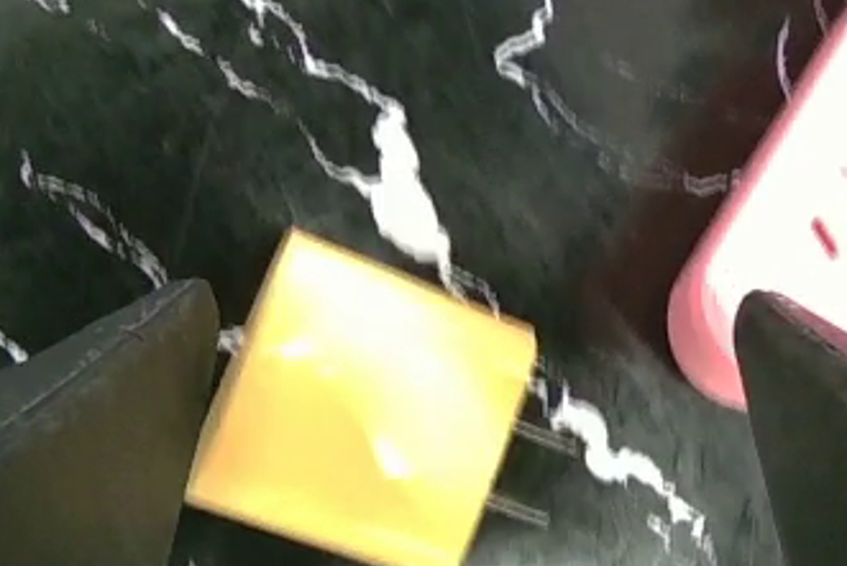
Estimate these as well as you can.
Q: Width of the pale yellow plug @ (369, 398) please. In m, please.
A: Somewhere near 0.043 m.
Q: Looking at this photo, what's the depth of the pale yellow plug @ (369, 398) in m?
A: I'd say 0.148 m.
